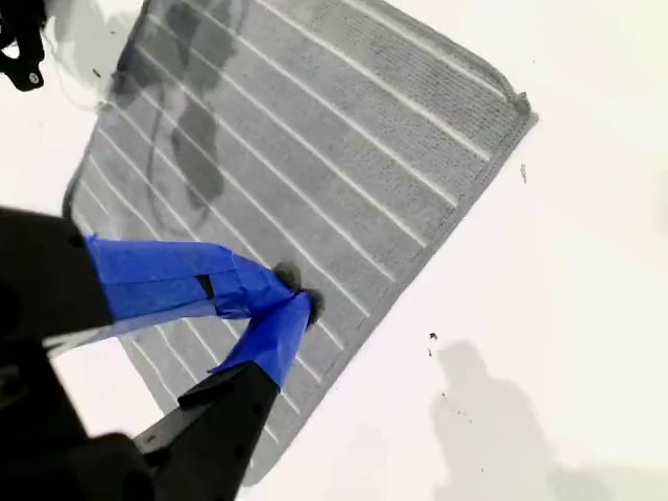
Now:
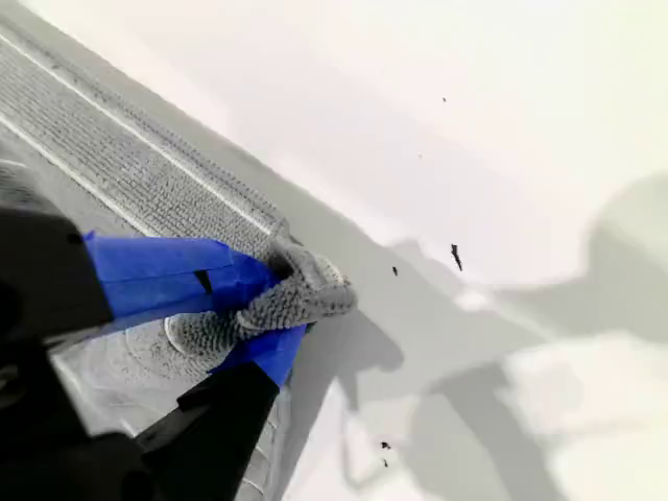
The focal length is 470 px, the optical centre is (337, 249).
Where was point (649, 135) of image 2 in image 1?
out of view
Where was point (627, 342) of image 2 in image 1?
out of view
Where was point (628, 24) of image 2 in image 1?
out of view
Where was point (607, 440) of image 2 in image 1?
out of view
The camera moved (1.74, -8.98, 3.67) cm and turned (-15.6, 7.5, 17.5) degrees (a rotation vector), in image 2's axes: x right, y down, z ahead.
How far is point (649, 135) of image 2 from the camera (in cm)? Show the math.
In image 1: out of view, so can't triangulate
Depth ≈ 12.2 cm
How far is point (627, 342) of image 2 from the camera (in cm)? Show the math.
In image 1: out of view, so can't triangulate
Depth ≈ 14.7 cm
